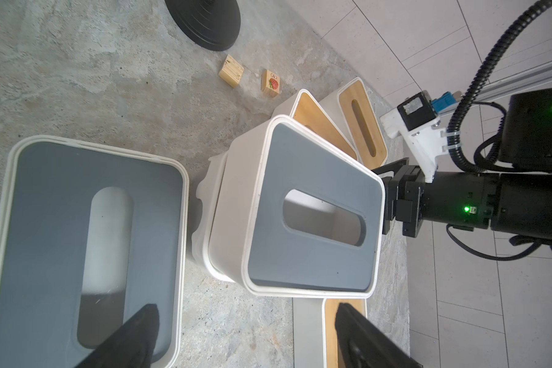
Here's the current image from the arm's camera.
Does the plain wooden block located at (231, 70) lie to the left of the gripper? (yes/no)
yes
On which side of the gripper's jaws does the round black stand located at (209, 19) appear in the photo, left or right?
left
